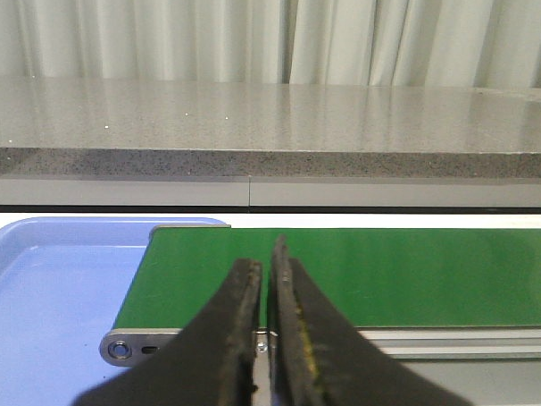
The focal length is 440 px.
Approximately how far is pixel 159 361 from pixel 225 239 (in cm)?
35.0

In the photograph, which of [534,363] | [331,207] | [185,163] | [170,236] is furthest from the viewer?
[331,207]

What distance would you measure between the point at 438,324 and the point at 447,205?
37.5cm

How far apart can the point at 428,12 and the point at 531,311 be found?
1023 mm

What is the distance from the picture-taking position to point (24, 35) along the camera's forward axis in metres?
1.118

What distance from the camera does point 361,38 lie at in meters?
1.134

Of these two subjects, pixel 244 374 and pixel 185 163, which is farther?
pixel 185 163

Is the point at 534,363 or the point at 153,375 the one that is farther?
the point at 534,363

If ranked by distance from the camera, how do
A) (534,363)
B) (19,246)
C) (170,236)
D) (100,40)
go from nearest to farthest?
1. (534,363)
2. (170,236)
3. (19,246)
4. (100,40)

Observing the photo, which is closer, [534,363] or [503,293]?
[534,363]

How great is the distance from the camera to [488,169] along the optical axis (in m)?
0.621

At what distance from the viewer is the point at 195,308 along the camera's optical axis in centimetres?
32.3

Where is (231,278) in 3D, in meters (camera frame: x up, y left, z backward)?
(-0.018, 0.009, -0.103)

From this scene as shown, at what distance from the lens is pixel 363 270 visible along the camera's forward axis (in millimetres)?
373

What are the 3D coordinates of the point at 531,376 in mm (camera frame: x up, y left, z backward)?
(-128, -192, -330)

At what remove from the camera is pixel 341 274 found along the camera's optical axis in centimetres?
36.8

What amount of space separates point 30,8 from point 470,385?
4.037 ft

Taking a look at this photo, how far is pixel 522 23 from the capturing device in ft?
3.820

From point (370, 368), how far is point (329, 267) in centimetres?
31.1

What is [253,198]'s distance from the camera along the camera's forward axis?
62.8 cm

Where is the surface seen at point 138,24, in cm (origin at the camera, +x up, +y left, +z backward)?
(46.9, 34.7, -114.2)

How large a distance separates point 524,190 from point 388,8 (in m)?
0.671

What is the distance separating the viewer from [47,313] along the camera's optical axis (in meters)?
0.413
